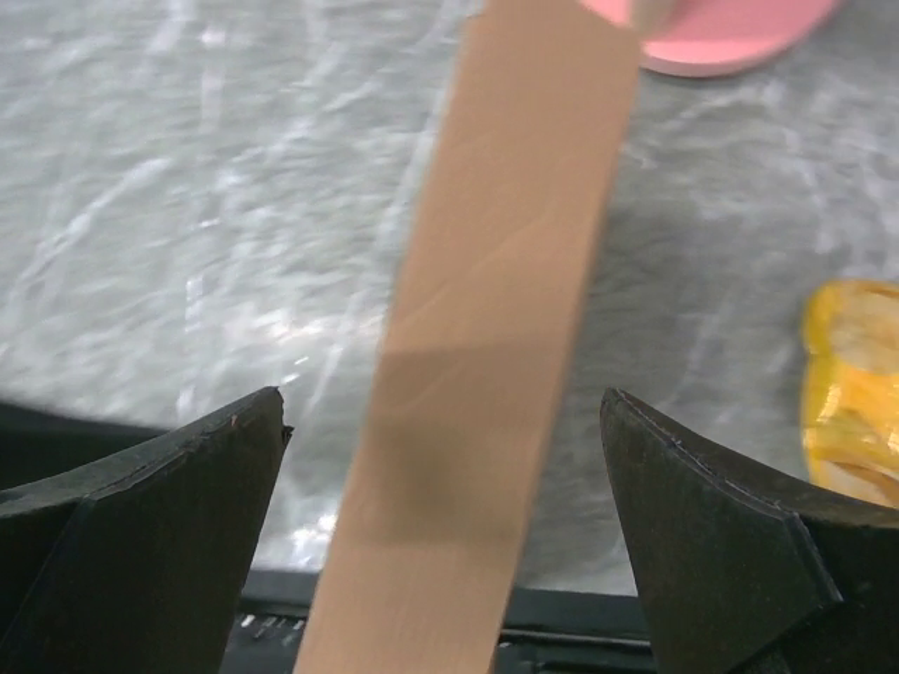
Prompt: How far sideways must you move the gripper to be aligned with the yellow bag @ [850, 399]?
a: left: 220 mm b: right: 220 mm
Response: b: right: 220 mm

Prompt: Robot, how far forward along the tool axis is the yellow bag from your fingertips?
a: 53 mm b: 86 mm c: 33 mm
Response: b: 86 mm

Prompt: What's the distance from the claw tips to the cardboard @ [497, 270]?
a: 55 mm b: 28 mm
Response: a: 55 mm

